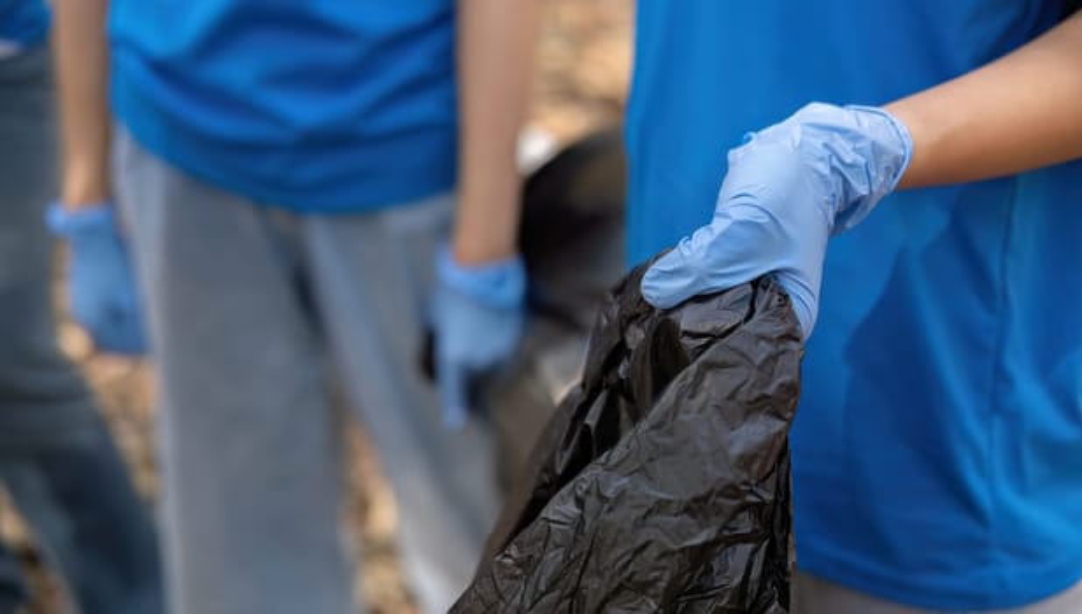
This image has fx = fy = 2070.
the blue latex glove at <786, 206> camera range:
116.4 cm.
